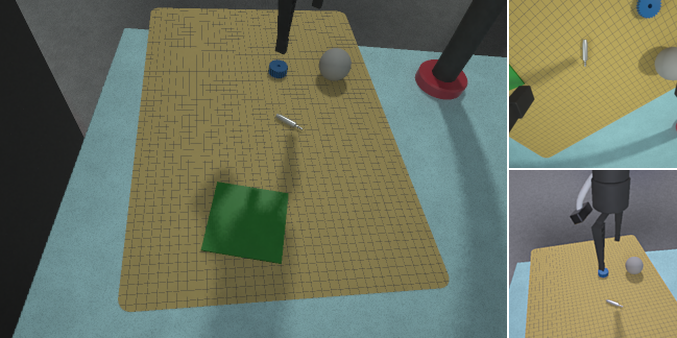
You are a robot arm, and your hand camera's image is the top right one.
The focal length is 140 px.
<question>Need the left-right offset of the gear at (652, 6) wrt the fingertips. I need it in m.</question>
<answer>right: 0.073</answer>
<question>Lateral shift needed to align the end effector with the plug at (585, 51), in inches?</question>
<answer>left: 1.2</answer>
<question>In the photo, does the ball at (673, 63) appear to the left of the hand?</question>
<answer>No.</answer>
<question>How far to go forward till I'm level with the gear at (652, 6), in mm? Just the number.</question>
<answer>143</answer>
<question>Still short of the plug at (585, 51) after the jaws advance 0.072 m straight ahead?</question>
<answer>Yes.</answer>
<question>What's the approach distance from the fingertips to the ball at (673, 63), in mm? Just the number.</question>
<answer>106</answer>
